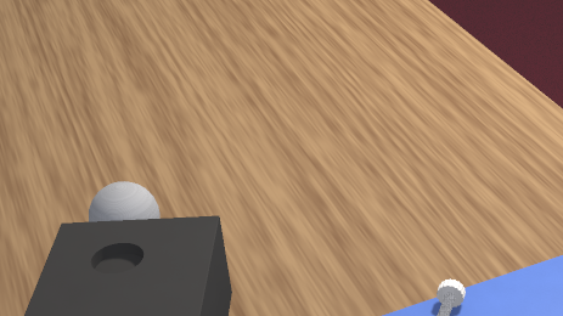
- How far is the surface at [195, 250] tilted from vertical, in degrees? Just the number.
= 90
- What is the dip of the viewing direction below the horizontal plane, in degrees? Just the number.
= 30
